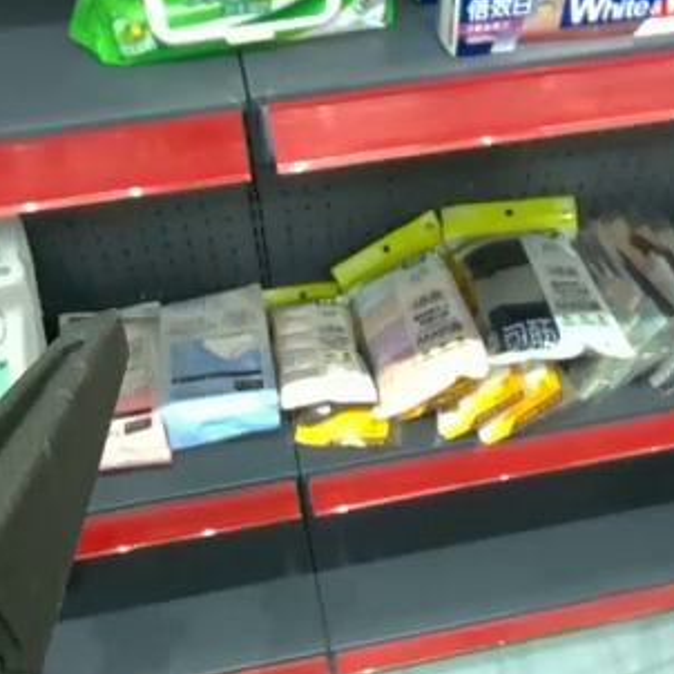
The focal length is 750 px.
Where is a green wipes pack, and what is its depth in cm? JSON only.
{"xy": [228, 1], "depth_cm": 44.6}
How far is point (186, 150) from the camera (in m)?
0.439
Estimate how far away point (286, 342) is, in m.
0.826
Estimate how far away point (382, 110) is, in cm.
44.7
